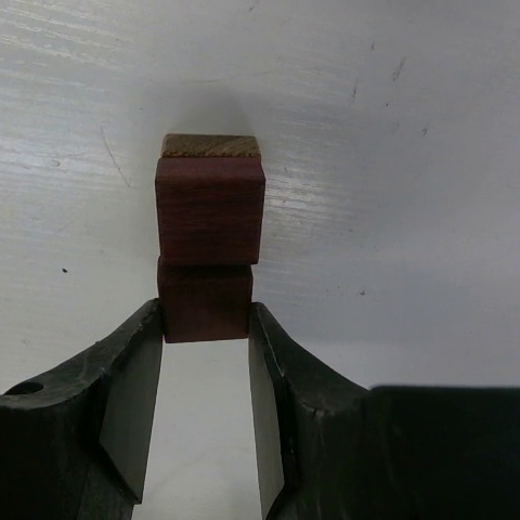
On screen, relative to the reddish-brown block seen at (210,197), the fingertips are lower.
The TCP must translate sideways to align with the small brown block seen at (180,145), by 7 mm to the left.
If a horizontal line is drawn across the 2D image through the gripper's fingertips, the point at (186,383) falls below it.
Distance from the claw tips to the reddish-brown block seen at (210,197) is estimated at 48 mm.
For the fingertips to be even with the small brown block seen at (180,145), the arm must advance 27 mm.
